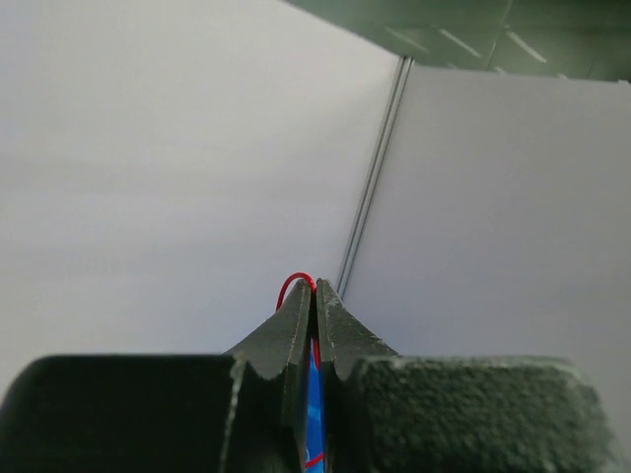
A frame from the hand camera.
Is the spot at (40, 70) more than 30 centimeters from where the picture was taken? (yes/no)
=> Yes
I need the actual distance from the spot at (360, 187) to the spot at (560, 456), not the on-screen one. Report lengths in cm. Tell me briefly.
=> Around 112 centimeters.
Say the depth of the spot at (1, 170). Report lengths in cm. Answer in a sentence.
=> It's about 58 centimeters away.
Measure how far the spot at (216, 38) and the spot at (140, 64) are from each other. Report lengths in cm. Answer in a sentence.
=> They're about 15 centimeters apart.
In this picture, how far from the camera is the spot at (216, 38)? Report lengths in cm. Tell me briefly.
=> 70 centimeters from the camera.
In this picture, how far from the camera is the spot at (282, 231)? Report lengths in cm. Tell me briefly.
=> Close to 100 centimeters.
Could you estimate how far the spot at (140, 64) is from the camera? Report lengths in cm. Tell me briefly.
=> Close to 64 centimeters.
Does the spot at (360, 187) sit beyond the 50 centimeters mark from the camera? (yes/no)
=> Yes
